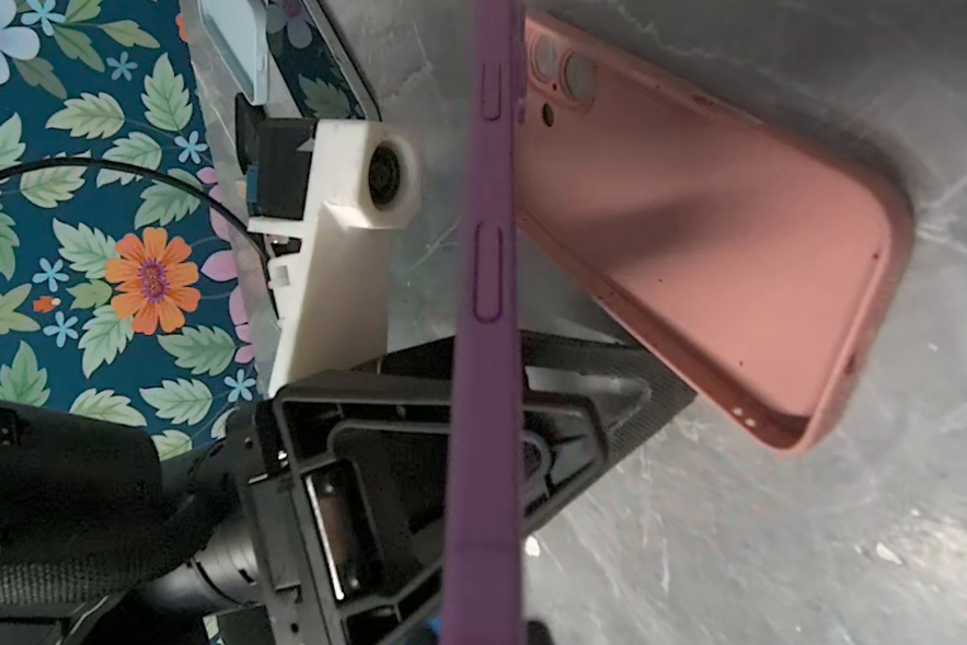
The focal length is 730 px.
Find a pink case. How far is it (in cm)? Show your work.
Location: (704, 241)
Endpoints: (628, 332), (734, 105)
Size in pixels = √((734 − 628)² + (332 − 105)²) = 251 px
Real size ≈ 7.6 cm
Depth = focal length × real size ÷ size in pixels = 730 × 7.6 ÷ 251 = 22.1 cm
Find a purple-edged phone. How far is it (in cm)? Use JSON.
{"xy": [493, 287], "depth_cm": 10.4}
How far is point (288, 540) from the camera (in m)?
0.185
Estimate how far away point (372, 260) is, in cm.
23.2
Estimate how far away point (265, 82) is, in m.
0.537
